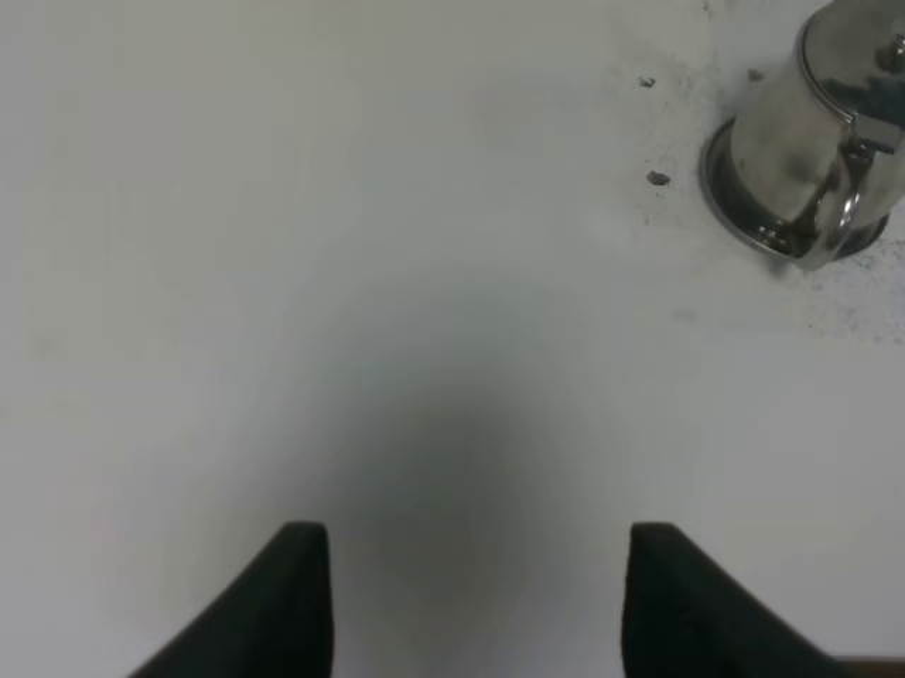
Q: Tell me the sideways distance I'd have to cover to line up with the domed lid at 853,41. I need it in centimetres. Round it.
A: Something like 16 cm to the right.
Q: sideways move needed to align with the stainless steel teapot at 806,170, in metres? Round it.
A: My estimate is 0.15 m to the right.
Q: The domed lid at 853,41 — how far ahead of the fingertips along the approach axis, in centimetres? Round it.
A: About 27 cm.
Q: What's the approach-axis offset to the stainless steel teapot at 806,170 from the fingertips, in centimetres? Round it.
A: About 27 cm, forward only.
